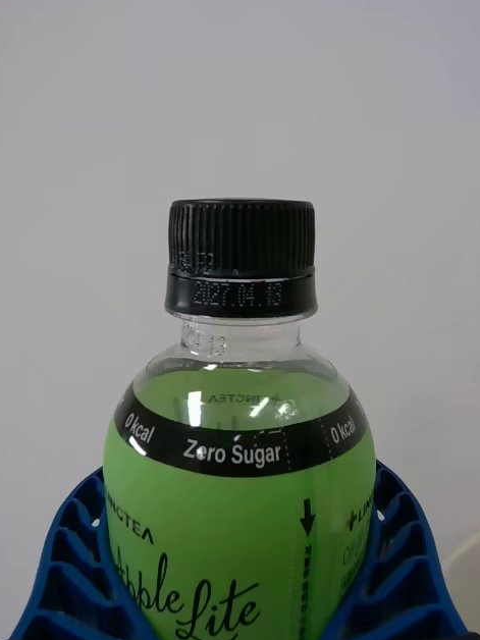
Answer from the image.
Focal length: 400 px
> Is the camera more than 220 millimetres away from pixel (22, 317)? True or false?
True
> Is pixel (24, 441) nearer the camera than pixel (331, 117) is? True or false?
False
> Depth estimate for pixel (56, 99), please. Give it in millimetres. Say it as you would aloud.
Four hundred thirty-eight millimetres
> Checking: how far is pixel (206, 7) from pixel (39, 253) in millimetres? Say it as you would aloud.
Three hundred twelve millimetres
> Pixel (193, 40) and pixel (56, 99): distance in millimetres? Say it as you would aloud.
One hundred sixty-four millimetres
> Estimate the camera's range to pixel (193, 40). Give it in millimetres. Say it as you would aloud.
Four hundred seven millimetres
